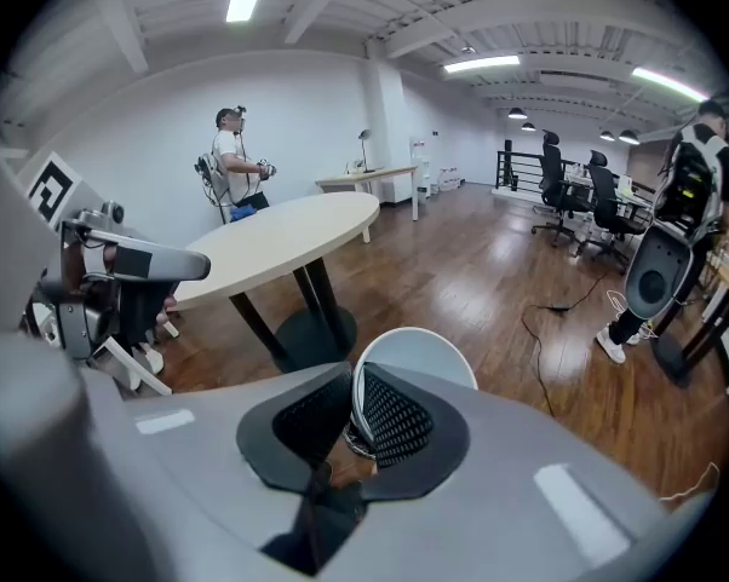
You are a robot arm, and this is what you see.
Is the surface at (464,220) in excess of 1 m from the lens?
Yep
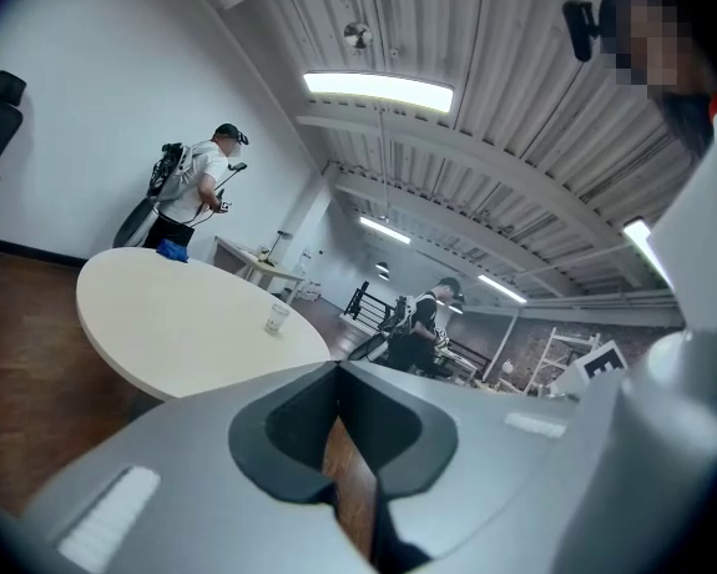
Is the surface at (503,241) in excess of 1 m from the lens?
Yep
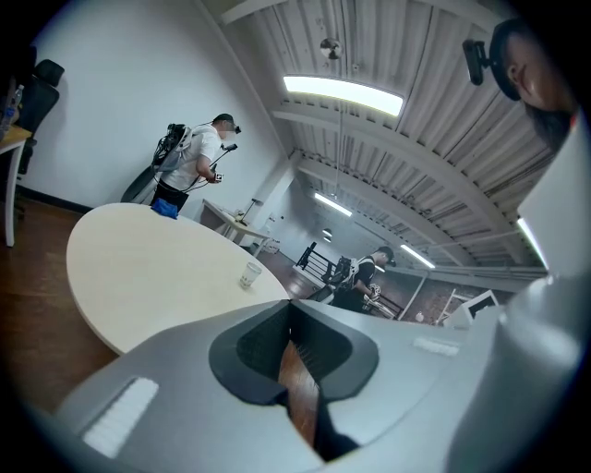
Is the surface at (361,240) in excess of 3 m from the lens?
Yep
